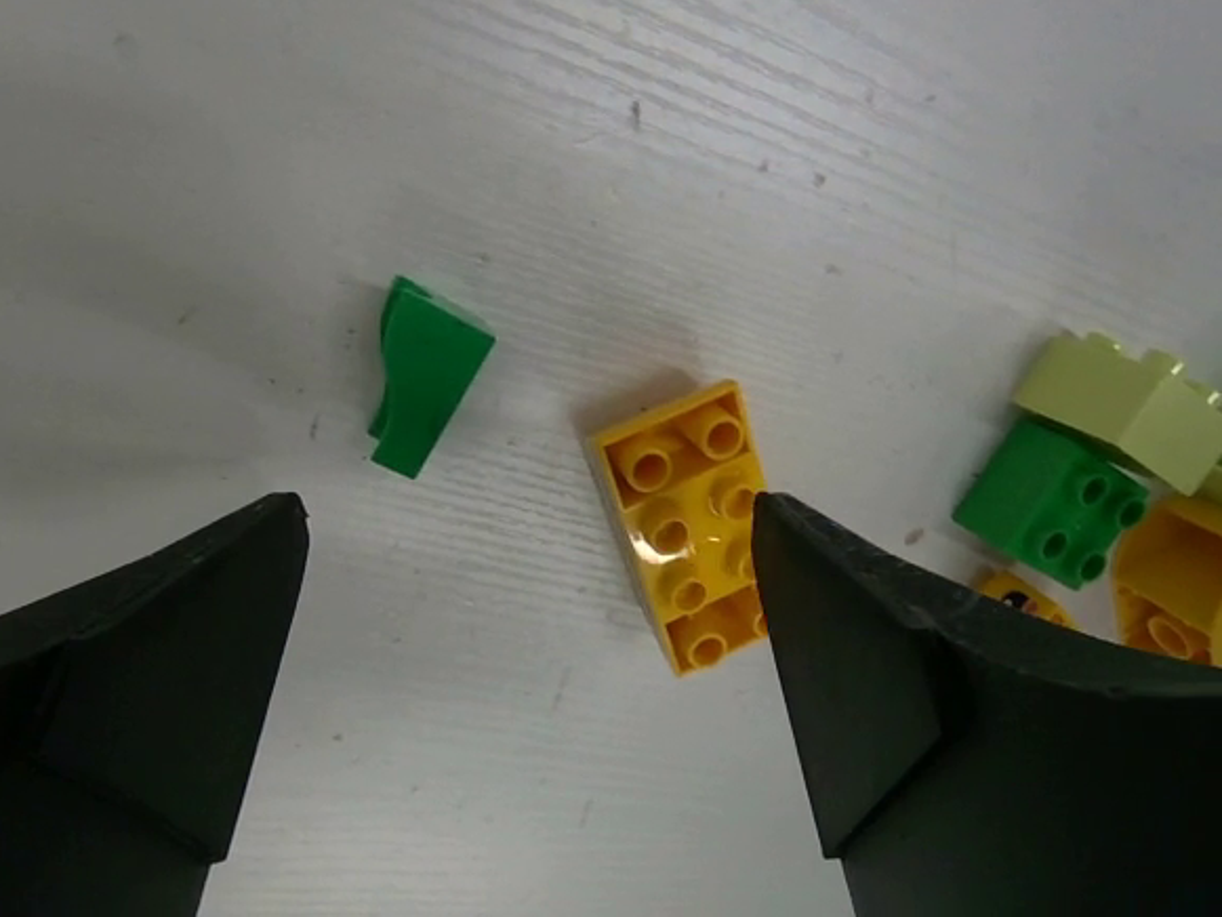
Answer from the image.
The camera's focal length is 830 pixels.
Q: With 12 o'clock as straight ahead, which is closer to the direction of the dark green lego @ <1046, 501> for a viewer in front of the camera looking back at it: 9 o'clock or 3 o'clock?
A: 9 o'clock.
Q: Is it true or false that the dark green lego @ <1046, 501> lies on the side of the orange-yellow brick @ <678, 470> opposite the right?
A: False.
